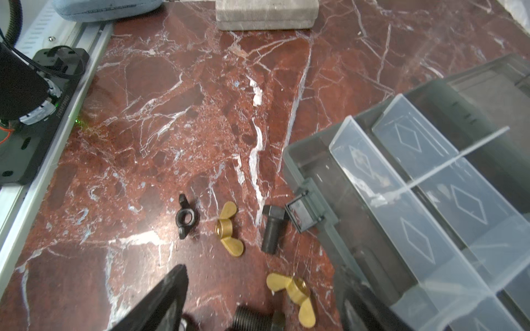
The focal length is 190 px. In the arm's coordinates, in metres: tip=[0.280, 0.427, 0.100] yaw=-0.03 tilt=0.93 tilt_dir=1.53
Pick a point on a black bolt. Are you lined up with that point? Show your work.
Black bolt: pixel (272, 229)
Spot straight below the gripper: (254, 269)
Error right in the image ≈ 0.017 m
Error up in the image ≈ 0.032 m
Image right, in the arm's axes = (cos(yaw), sin(yaw)) = (cos(-0.03), sin(-0.03)) = (1.000, -0.030)
Image up, in the arm's axes = (-sin(yaw), cos(yaw)) = (0.030, 1.000)
Move = error right × image right + error up × image up = 0.017 × (1.000, -0.030) + 0.032 × (0.030, 1.000) = (0.018, 0.031) m
Goal = tip + move = (0.280, 0.427) + (0.018, 0.031) = (0.298, 0.458) m
Length of the move = √(0.018² + 0.031²) = 0.036 m
Lined up (within 0.02 m)? 0.036 ≥ 0.02, so no
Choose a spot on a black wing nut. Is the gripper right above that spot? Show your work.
Black wing nut: pixel (185, 217)
Spot straight below the gripper: (254, 269)
Error right in the image ≈ -0.071 m
Error up in the image ≈ 0.046 m
Image right, in the arm's axes = (cos(yaw), sin(yaw)) = (cos(-0.03), sin(-0.03)) = (1.000, -0.030)
Image up, in the arm's axes = (-sin(yaw), cos(yaw)) = (0.030, 1.000)
Move = error right × image right + error up × image up = -0.071 × (1.000, -0.030) + 0.046 × (0.030, 1.000) = (-0.070, 0.048) m
Goal = tip + move = (0.280, 0.427) + (-0.070, 0.048) = (0.210, 0.475) m
Length of the move = √((-0.070)² + 0.048²) = 0.085 m
Lined up (within 0.02 m)? 0.085 ≥ 0.02, so no
